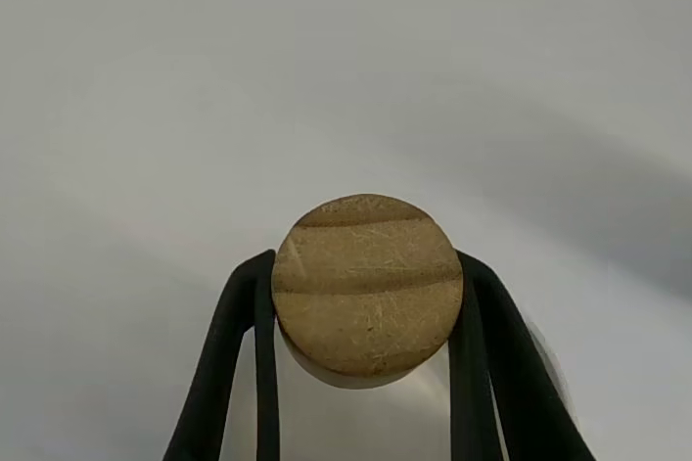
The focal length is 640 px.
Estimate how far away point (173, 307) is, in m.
0.260
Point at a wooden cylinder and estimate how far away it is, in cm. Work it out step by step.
Location: (367, 284)
Endpoints: (273, 266), (459, 309)
Span in pixels = √((459 − 273)² + (309 − 266)²) = 191 px
Real span ≈ 3.6 cm
Distance from the camera = focal length × real span / span in pixels = 640 × 3.6 / 191 = 12.1 cm
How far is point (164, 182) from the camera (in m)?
0.268
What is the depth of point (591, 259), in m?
0.275
